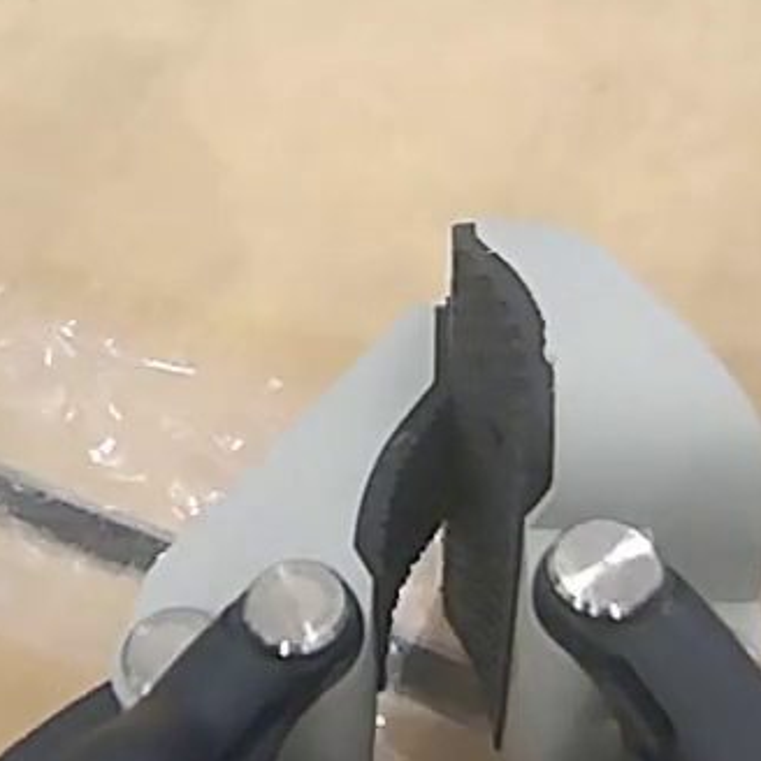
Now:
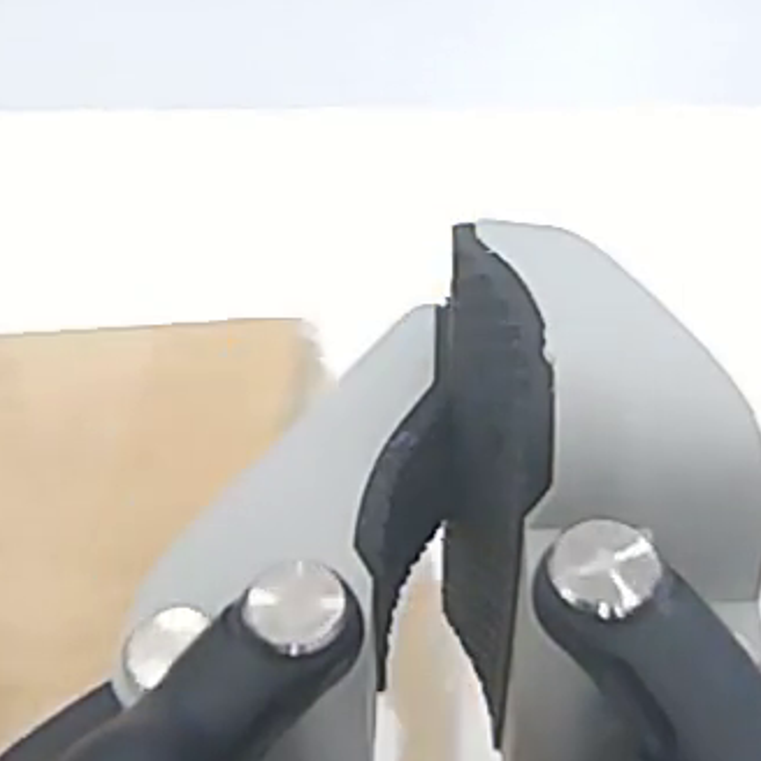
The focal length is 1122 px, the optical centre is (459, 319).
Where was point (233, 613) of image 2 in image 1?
on the gripper
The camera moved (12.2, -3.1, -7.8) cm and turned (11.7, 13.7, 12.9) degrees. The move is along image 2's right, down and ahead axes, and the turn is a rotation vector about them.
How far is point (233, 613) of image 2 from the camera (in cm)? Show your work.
In image 1: it moves with the camera, so can't triangulate
Depth by eye ≈ 8.7 cm
